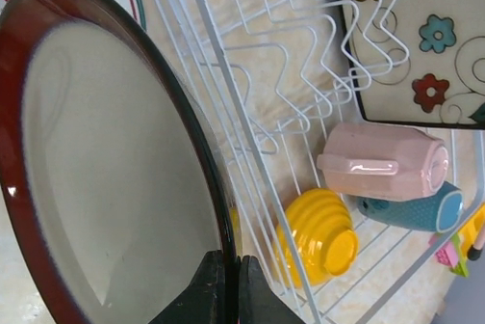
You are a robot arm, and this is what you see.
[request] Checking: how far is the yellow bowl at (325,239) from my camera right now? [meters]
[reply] About 0.451 m
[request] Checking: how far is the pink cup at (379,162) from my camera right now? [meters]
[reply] About 0.410 m
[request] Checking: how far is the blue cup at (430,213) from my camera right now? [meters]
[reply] About 0.462 m
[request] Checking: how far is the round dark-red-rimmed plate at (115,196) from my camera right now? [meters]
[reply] About 0.192 m
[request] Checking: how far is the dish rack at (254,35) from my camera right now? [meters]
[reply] About 0.415 m
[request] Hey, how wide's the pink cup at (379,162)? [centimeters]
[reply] About 7.4 cm
